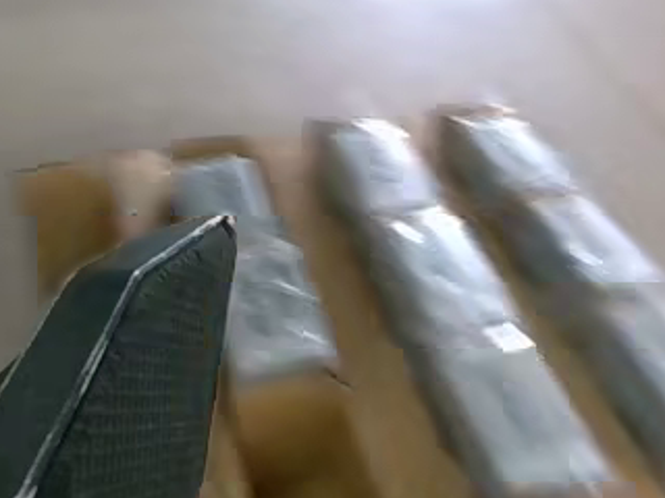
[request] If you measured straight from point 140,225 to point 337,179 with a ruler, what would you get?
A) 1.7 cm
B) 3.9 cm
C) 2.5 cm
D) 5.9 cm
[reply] D)
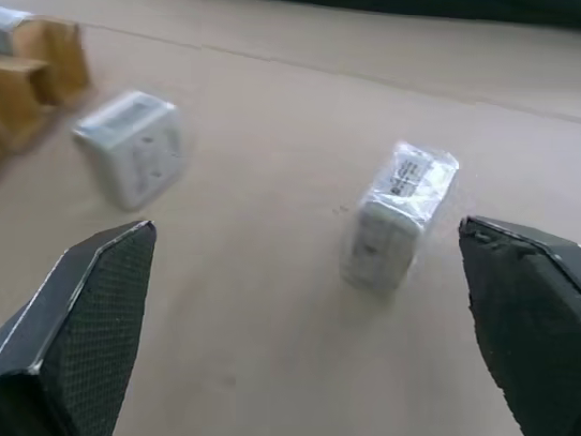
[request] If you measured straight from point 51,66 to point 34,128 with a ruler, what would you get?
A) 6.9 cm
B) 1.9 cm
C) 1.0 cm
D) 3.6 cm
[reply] D)
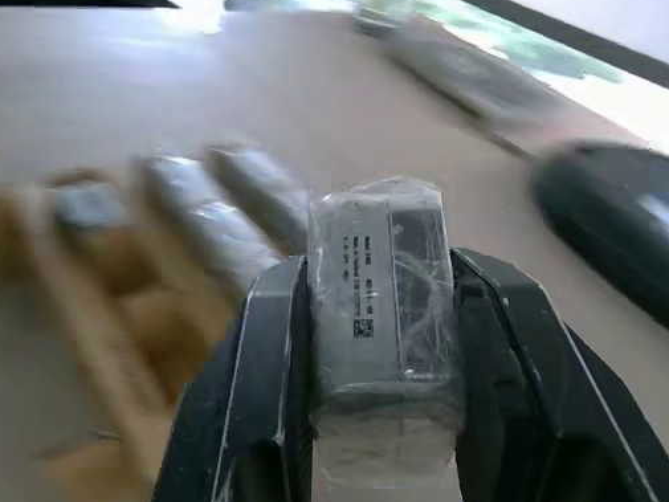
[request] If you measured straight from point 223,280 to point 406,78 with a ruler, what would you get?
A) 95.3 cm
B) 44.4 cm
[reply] B)
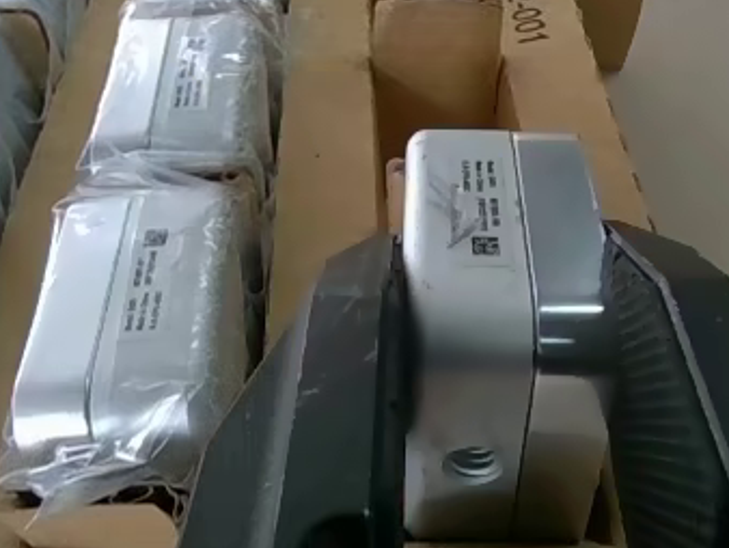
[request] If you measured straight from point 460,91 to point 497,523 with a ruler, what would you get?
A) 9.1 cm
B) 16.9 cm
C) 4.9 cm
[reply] A)
